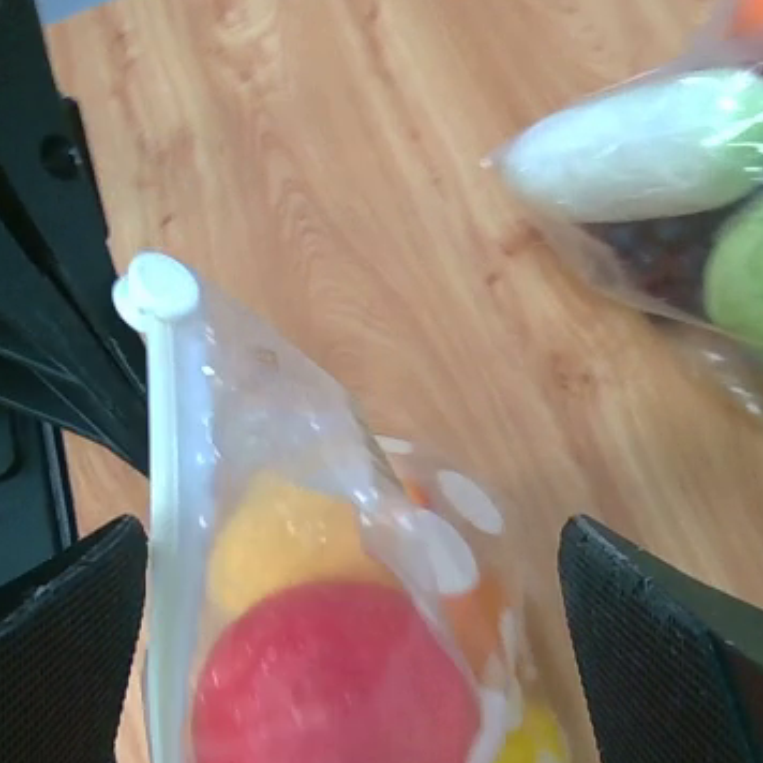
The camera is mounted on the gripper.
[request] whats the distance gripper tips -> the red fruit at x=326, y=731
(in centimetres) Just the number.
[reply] 5.3
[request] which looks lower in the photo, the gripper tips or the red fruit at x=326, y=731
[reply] the red fruit at x=326, y=731
